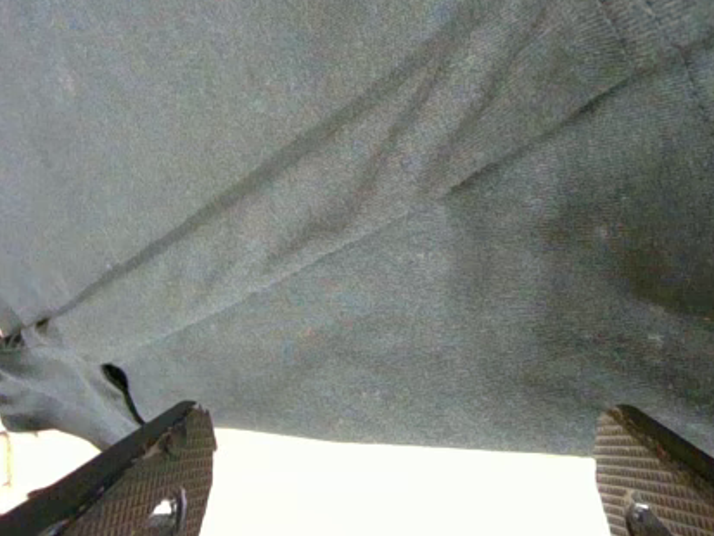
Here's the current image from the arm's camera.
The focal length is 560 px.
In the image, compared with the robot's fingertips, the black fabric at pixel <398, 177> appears higher.
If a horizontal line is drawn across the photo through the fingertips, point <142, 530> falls below it.
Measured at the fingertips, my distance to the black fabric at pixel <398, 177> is 3in.
